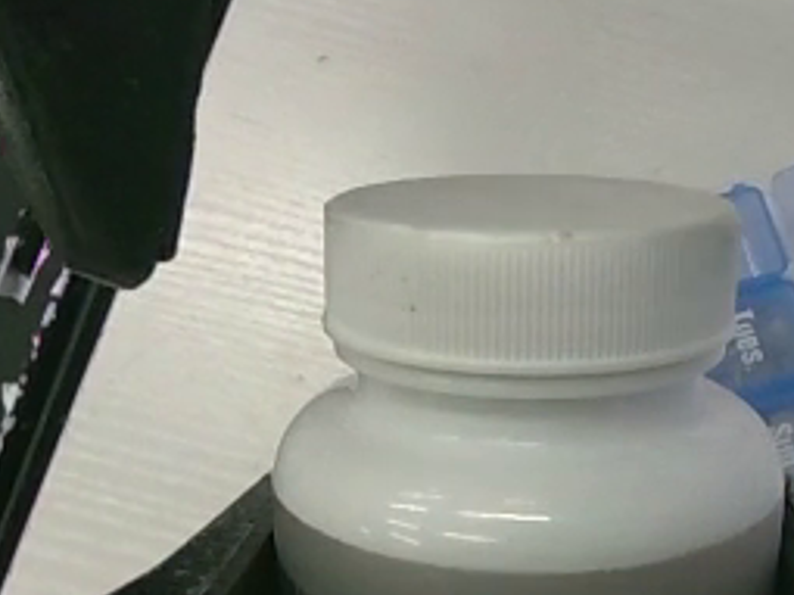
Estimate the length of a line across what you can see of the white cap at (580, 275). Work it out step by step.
Physical span ≈ 3.6 cm
Endpoints: (328, 275), (736, 275)
Apparent span = 736 − 328 = 408 px
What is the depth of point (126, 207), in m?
0.121
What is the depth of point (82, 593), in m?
0.323
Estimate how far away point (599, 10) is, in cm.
37.0
